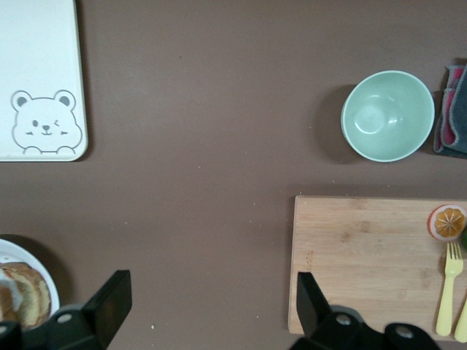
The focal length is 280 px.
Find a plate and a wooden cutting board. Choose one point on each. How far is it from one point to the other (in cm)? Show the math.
Plate: pixel (12, 253), depth ≈ 46.8 cm
Wooden cutting board: pixel (372, 254), depth ≈ 44.5 cm
Offset in the image plane ≈ 59.1 cm
Depth offset = 46.8 - 44.5 = 2.3 cm
Distance = √(offset in the image plane² + depth offset²) = √(59.1² + 2.3²) = 59.1 cm
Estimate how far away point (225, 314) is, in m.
0.490
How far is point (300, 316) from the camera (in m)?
0.139
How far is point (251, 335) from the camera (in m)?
0.494
